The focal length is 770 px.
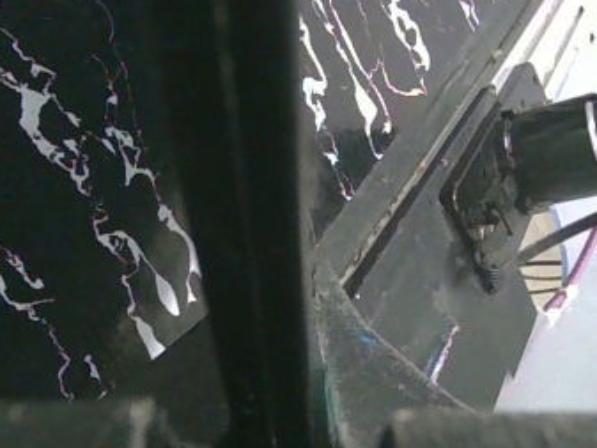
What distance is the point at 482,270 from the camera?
434 millimetres

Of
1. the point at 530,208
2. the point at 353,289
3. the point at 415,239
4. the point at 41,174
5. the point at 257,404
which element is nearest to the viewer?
the point at 257,404

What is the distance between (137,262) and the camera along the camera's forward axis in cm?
24.4

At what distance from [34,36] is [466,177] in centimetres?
27.7

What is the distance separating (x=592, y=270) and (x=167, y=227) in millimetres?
436

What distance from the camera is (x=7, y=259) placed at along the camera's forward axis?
0.684 ft

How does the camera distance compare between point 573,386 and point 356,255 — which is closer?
point 356,255

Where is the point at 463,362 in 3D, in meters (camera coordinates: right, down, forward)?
(0.085, 0.071, 0.401)

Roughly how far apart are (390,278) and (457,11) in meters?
0.213

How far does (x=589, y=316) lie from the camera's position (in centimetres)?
56.4

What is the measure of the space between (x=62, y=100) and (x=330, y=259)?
0.141 metres

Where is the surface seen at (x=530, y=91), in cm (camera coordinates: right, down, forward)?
(17.1, -9.8, 55.9)

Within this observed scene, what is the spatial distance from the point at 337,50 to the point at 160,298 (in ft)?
0.550

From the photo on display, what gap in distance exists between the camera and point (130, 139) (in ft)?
0.819

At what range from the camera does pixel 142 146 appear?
0.254 m

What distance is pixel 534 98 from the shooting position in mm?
559

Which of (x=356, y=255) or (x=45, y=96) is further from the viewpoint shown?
(x=356, y=255)

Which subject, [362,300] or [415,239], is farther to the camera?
[415,239]

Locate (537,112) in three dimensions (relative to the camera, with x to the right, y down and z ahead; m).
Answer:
(0.148, -0.069, 0.469)

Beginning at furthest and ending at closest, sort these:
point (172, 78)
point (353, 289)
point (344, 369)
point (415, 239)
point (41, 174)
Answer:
point (415, 239)
point (353, 289)
point (41, 174)
point (344, 369)
point (172, 78)

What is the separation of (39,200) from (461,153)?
0.943 feet

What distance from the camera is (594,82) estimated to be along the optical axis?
69.6cm

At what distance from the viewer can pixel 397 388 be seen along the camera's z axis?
85 mm
